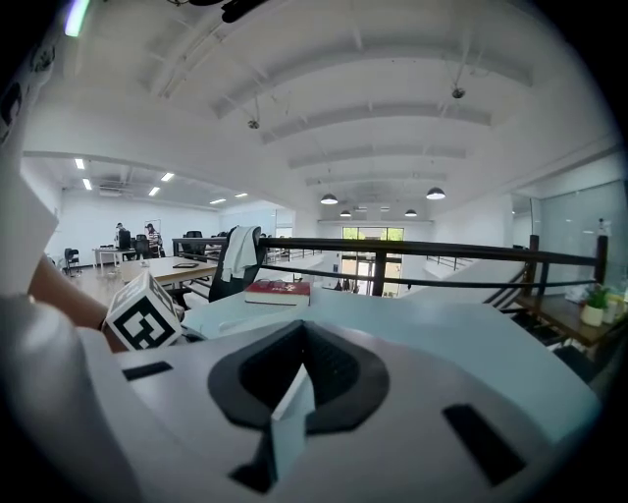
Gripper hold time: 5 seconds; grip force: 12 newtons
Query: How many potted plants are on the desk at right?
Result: One
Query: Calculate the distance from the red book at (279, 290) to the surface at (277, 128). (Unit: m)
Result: 4.09
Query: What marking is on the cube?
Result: It has a black and white square marker pattern, like a fiducial tag.
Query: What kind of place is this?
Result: A large, white open-plan office
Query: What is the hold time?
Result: 5 seconds
